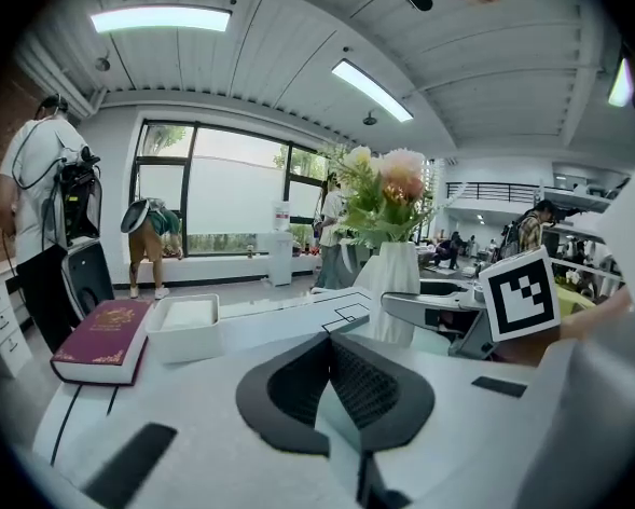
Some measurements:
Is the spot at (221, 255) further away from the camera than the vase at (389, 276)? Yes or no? yes
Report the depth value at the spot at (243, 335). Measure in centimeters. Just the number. 30.1
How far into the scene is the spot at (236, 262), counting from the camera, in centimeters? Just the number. 240.9
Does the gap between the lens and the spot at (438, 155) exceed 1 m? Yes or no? yes
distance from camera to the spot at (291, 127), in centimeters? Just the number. 238.6
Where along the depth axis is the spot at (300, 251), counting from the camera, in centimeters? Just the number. 310.0
